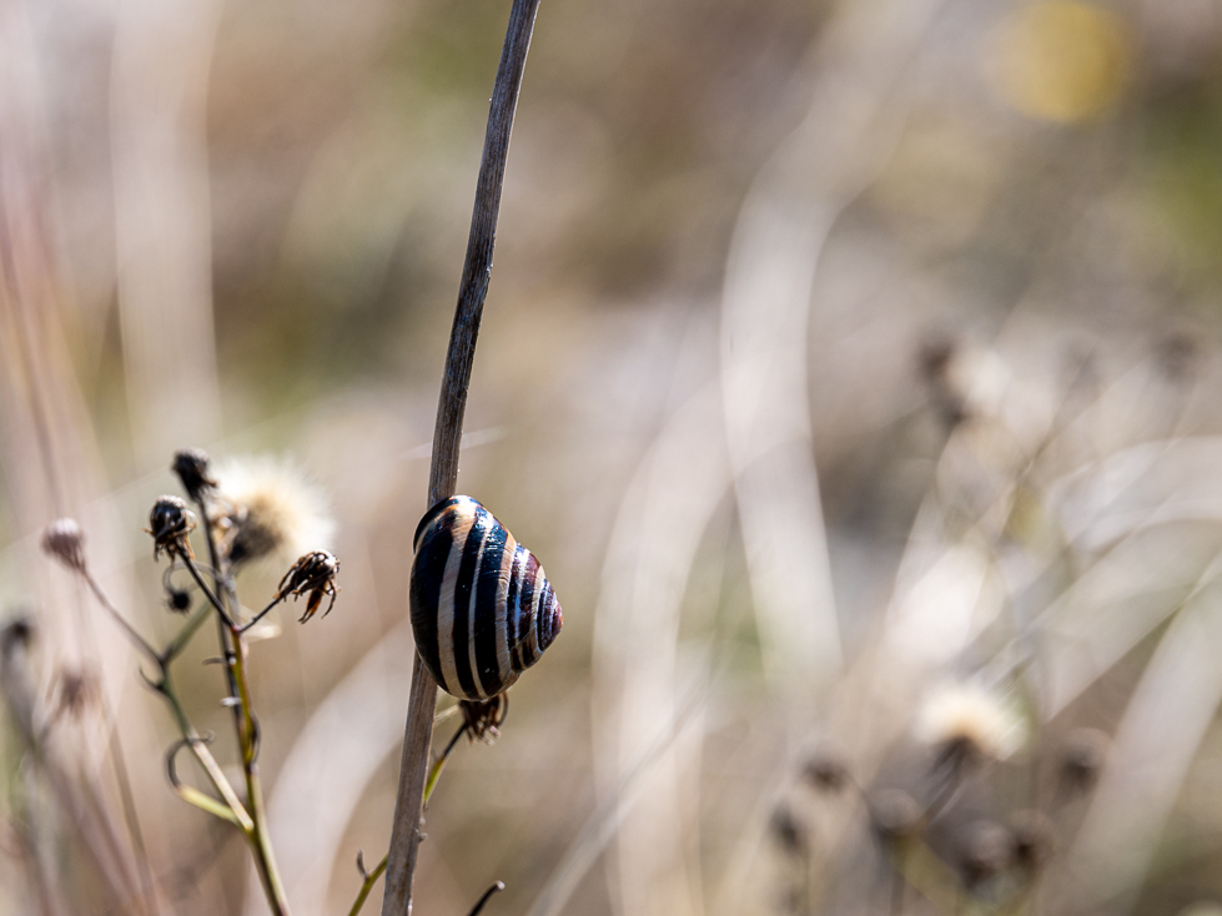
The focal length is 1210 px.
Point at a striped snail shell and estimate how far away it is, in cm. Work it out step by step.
Location: (477, 602)
Edge pixels: (454, 498), (496, 695)
Apparent size = sqrt((496 - 454)^2 + (695 - 498)^2) = 201 px
Real size: about 1.8 cm
Distance = focal length * real size / apparent size = 1210 * 1.8 / 201 = 10.8 cm
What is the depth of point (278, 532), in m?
0.14
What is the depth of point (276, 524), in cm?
13.9
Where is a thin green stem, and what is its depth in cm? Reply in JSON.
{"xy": [268, 855], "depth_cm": 11.3}
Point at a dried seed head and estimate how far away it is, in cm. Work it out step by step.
Location: (267, 511)
Edge pixels: (214, 494), (331, 533)
Apparent size = sqrt((331 - 214)^2 + (533 - 494)^2) = 123 px
Real size: about 1.4 cm
Distance = focal length * real size / apparent size = 1210 * 1.4 / 123 = 13.8 cm
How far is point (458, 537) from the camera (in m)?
0.11
